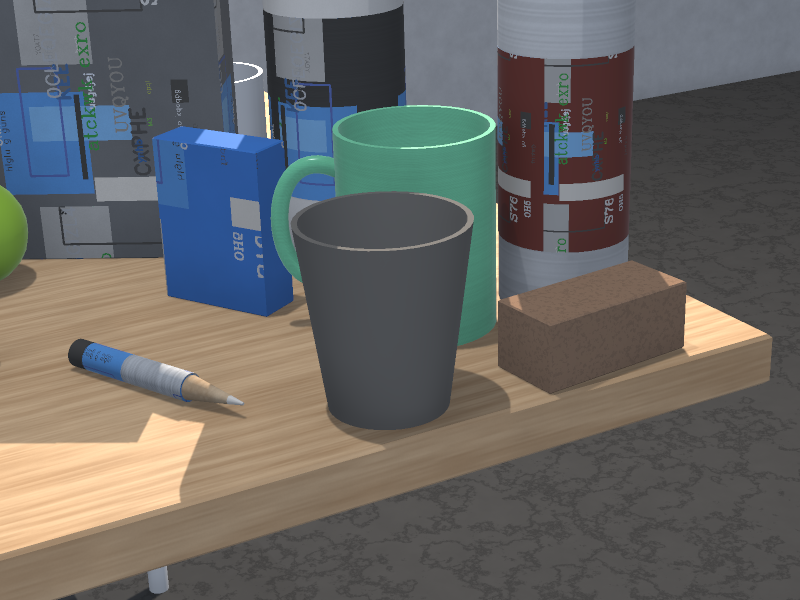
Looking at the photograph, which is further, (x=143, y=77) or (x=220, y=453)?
(x=143, y=77)

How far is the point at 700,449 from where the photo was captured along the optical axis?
2460mm

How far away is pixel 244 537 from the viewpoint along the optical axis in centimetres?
67.6

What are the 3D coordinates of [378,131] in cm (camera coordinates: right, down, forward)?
(-1.2, -9.6, 83.7)

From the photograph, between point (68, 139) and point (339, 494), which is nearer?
point (339, 494)

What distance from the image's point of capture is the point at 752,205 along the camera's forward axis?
11.892 ft

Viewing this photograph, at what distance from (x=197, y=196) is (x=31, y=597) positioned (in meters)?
0.289

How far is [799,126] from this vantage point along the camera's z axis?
4272mm

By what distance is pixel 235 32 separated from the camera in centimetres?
387.8

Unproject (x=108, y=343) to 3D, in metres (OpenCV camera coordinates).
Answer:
(-0.164, 0.024, 0.823)

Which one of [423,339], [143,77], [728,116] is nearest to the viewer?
[423,339]

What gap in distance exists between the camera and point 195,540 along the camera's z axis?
663 mm

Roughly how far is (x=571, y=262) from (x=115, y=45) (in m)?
0.312

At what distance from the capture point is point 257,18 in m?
3.896

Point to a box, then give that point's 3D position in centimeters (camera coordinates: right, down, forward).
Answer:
(590, 325), at (9.7, 1.3, 74.7)

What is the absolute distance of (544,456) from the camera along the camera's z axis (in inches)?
96.59

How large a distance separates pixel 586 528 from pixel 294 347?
1.502 meters

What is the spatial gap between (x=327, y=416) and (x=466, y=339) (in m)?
0.112
